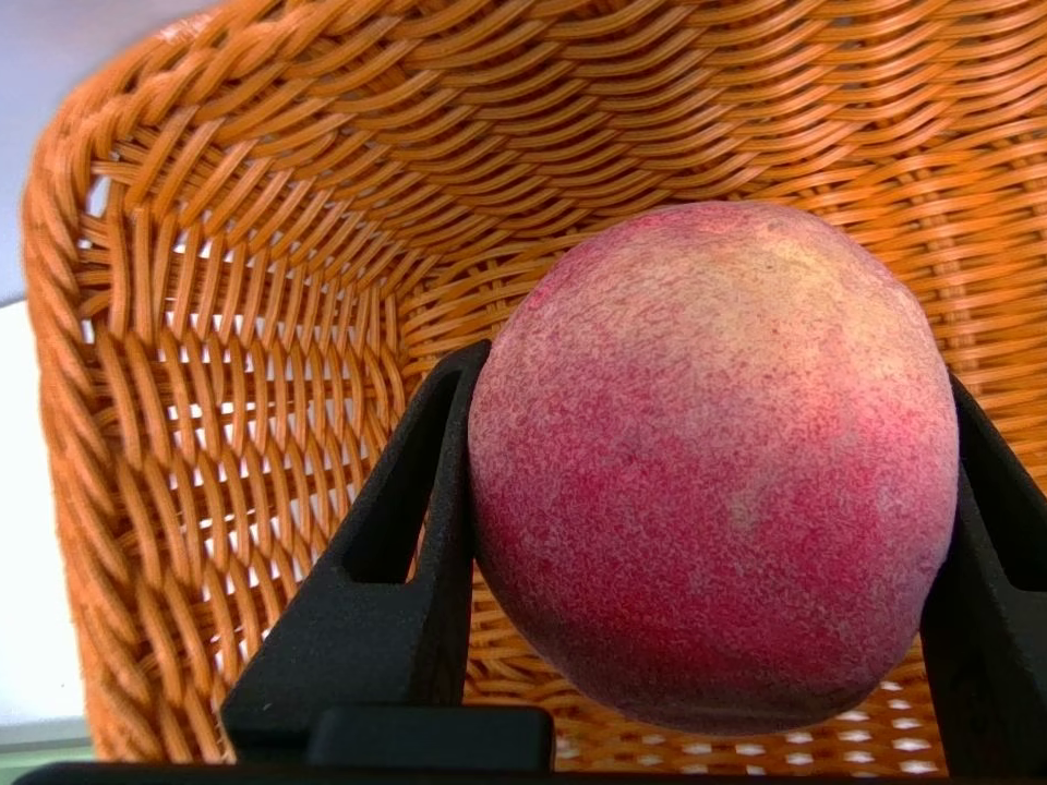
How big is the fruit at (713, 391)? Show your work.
Physical size ≈ 6.9 cm
Endpoints: (713, 203), (713, 732)
Size in pixels = 732 - 203 = 529 px
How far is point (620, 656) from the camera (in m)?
0.085
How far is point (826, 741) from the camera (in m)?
0.155
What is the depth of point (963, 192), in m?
0.168
